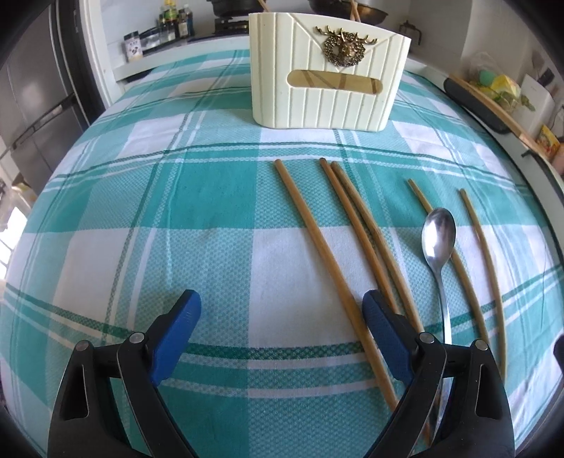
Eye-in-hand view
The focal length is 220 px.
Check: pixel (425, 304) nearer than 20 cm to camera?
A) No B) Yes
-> B
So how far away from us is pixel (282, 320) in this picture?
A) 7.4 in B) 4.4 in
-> B
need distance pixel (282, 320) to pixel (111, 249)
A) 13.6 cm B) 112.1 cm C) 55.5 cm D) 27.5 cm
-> A
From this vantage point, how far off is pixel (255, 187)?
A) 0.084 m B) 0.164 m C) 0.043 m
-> B
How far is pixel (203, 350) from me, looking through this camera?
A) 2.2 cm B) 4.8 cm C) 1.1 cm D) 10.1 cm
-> D
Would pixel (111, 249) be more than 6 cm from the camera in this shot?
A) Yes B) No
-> A
